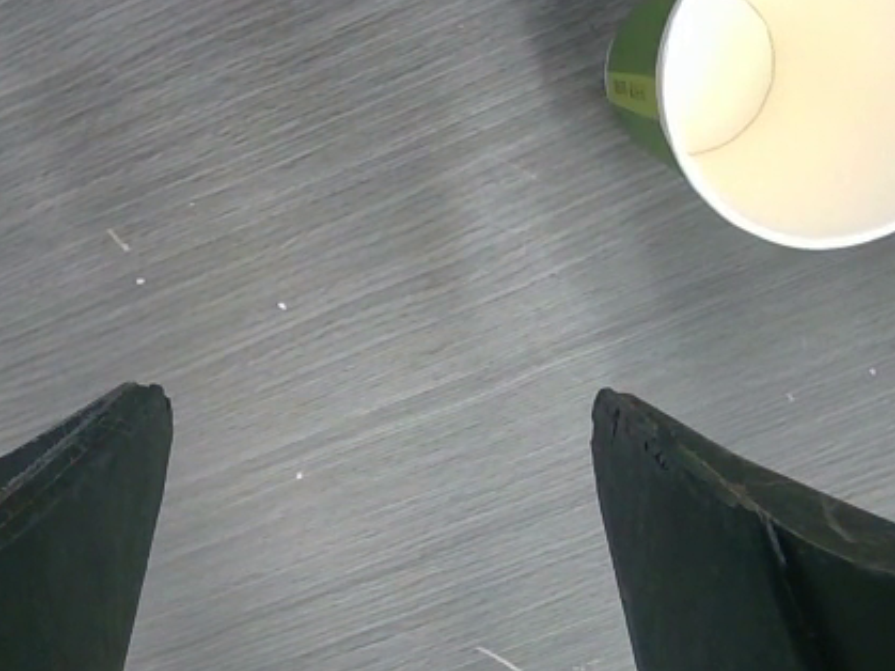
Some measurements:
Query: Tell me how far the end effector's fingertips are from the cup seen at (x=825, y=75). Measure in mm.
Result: Roughly 211 mm.
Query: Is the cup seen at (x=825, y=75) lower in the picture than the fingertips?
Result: No.
